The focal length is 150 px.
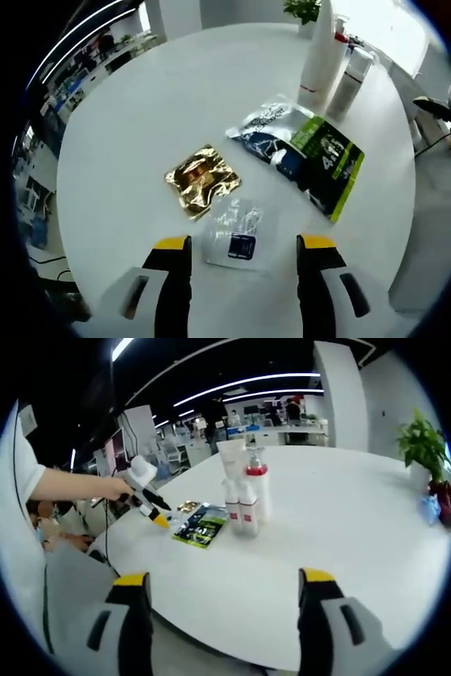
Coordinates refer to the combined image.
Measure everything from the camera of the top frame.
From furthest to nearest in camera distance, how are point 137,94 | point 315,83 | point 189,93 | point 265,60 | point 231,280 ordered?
point 265,60 > point 137,94 > point 189,93 > point 315,83 > point 231,280

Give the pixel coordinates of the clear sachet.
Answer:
(236, 233)

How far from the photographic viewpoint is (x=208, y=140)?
17.1 centimetres

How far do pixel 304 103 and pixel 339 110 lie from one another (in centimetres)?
5.6

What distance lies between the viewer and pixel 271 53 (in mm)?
311

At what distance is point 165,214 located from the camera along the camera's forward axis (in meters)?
0.134

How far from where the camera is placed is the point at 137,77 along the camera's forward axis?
297 millimetres

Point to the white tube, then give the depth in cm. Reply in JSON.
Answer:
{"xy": [318, 58], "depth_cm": 12.0}

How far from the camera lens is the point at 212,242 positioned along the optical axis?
0.124m

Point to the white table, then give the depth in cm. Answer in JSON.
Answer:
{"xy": [127, 120], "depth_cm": 20.2}

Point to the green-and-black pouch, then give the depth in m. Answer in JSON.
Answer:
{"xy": [300, 152], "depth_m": 0.157}

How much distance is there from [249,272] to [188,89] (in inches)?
11.05

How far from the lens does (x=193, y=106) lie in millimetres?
201

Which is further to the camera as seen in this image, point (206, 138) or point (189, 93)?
point (189, 93)

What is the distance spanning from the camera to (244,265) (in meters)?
0.114

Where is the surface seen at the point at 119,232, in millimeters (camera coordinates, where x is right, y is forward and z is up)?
(-141, 123, -70)

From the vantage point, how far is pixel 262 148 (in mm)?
161

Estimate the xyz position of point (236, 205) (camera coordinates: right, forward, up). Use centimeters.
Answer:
(-0.3, 13.8, -3.1)

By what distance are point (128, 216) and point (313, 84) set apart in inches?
11.33

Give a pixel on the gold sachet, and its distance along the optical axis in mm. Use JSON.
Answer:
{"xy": [202, 181], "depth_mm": 149}

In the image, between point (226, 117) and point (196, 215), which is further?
point (226, 117)

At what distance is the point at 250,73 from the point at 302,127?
0.536ft
